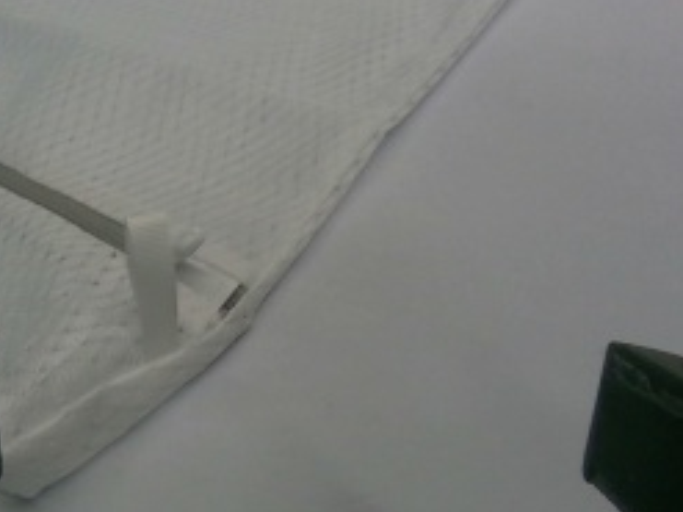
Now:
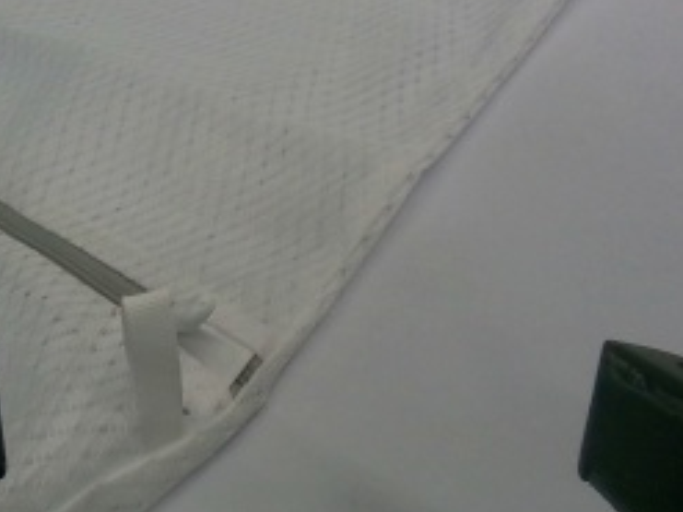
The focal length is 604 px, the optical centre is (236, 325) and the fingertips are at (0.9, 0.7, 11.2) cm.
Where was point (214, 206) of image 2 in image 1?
[202, 165]
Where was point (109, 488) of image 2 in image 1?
[115, 390]
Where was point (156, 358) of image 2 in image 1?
[156, 274]
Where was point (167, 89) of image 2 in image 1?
[157, 67]
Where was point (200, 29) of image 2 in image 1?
[186, 15]
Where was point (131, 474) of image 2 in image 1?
[133, 379]
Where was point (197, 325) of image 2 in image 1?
[190, 257]
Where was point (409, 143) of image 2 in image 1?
[375, 109]
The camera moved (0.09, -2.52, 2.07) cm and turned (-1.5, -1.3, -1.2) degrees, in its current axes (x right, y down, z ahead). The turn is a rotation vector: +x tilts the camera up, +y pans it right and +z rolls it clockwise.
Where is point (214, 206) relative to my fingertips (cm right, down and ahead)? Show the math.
Same point in image 1: (202, 165)
Lens distortion: small
Corrected for the turn = (202, 165) rotated by (1.5, 1.3, 1.2) degrees = (219, 148)
Parallax in y = 148 - 206 = -58 px
Pixels from centre = 148 - 325 = -177 px
Depth = (focal length * move down - pixels from centre * move ahead) / parallax = (604 * (-2.52) - (-177) * 2.07) / (-58) = (-1522.08 - (-366.39)) / (-58) = -1155.69 / (-58) = 19.9 cm
Right of the camera = (x - centre x) * depth / focal length = (214 - 236) * 19.9 / 604 = -0.7 cm
Down from the camera = (y - centre y) * depth / focal length = (206 - 325) * 19.9 / 604 = -3.9 cm
Offset = (right, down, depth) - fingertips = (-0.7, -3.9, 19.9) - (0.9, 0.7, 11.2) = (-1.6, -4.6, 8.7) cm
If I closed now, would that point be between the fingertips? no
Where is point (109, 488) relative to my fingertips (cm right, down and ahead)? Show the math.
Same point in image 1: (115, 390)
Lens distortion: small
Corrected for the turn = (115, 390) rotated by (1.5, 1.3, 1.2) degrees = (128, 371)
Parallax in y = 371 - 488 = -117 px
Pixels from centre = 371 - 325 = 46 px
Depth = (focal length * move down - pixels from centre * move ahead) / parallax = (604 * (-2.52) - 46 * 2.07) / (-117) = (-1522.08 - 95.22) / (-117) = -1617.3 / (-117) = 13.8 cm
Right of the camera = (x - centre x) * depth / focal length = (109 - 236) * 13.8 / 604 = -2.9 cm
Down from the camera = (y - centre y) * depth / focal length = (488 - 325) * 13.8 / 604 = 3.7 cm
Offset = (right, down, depth) - fingertips = (-2.9, 3.7, 13.8) - (0.9, 0.7, 11.2) = (-3.8, 3.0, 2.6) cm
If I closed now, would that point be between the fingertips? no
